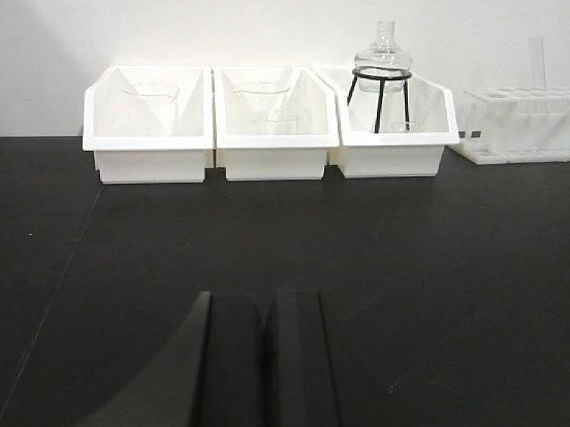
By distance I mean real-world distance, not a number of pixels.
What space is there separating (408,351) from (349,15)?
1.908 ft

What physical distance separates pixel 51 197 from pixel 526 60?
2.545ft

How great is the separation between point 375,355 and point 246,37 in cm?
57.1

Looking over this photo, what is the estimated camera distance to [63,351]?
1.192ft

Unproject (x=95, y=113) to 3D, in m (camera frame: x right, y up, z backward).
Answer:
(-0.229, 0.121, -0.609)

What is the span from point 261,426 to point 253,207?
0.519 m

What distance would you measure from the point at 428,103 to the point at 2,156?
604mm

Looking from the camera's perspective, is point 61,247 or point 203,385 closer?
point 203,385

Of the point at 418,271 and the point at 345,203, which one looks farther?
the point at 345,203

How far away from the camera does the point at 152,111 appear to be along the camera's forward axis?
74.9 centimetres

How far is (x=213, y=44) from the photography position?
785 millimetres

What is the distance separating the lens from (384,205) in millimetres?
615

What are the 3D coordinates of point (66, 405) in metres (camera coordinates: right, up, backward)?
(-0.136, -0.120, -0.319)

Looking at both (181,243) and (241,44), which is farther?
(241,44)

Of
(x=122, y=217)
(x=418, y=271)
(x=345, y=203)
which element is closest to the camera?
(x=418, y=271)

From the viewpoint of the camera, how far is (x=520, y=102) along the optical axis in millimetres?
734

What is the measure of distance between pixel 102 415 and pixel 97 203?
0.548m

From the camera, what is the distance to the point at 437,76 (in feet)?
2.841

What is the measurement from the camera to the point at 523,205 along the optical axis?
2.071 feet

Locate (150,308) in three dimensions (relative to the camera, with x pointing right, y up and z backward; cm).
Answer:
(-10.9, -7.7, -41.3)

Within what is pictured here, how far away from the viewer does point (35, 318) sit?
15.54 inches

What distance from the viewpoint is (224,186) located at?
0.649 metres

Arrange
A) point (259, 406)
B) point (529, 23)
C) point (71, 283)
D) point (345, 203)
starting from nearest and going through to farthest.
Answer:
point (259, 406), point (71, 283), point (345, 203), point (529, 23)
